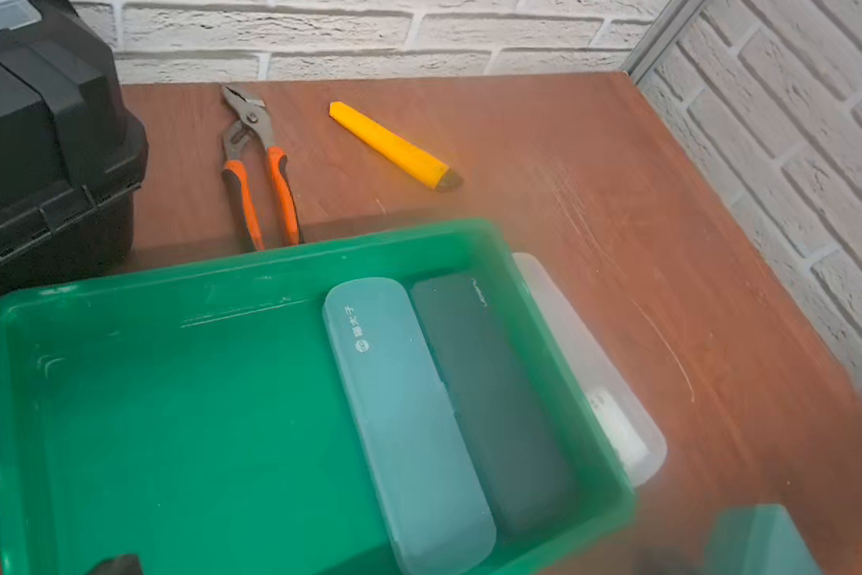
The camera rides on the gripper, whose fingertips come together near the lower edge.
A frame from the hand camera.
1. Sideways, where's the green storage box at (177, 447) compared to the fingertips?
14.2 centimetres left.
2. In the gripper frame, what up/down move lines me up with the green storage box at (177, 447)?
16.4 centimetres down.
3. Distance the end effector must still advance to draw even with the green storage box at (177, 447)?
20.0 centimetres.
